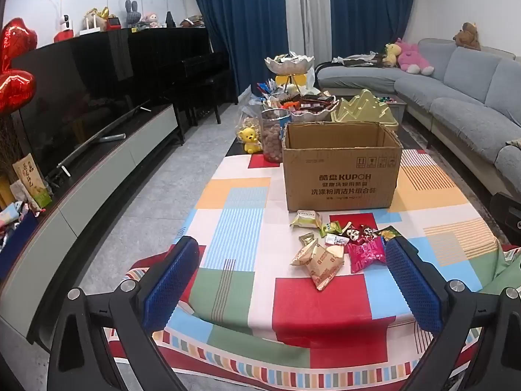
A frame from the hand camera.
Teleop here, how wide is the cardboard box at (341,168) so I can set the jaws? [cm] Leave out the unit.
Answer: 22.7
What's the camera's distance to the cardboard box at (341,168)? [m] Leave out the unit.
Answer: 0.417
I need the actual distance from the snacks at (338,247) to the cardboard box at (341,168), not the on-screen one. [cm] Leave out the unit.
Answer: 14.7
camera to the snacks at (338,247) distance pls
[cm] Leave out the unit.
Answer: 39.0
